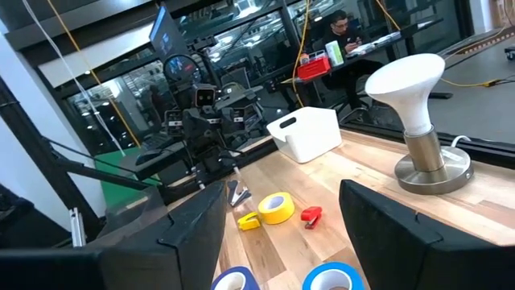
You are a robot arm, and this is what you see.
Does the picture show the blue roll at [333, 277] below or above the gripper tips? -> Below.
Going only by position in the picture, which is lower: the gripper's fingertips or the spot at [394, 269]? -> The spot at [394, 269].
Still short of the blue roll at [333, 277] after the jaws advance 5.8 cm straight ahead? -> Yes.
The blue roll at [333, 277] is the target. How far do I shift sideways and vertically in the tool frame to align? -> Right by 65 mm / down by 173 mm.
